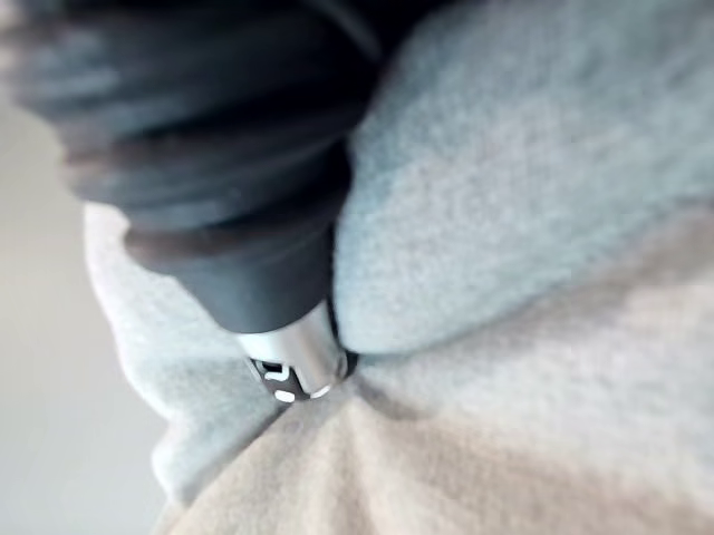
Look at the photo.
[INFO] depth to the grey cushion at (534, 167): 2 in
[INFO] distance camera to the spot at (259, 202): 3 in
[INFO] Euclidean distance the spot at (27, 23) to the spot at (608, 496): 5 in
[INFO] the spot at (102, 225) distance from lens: 3 in
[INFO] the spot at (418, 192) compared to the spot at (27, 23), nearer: the spot at (27, 23)
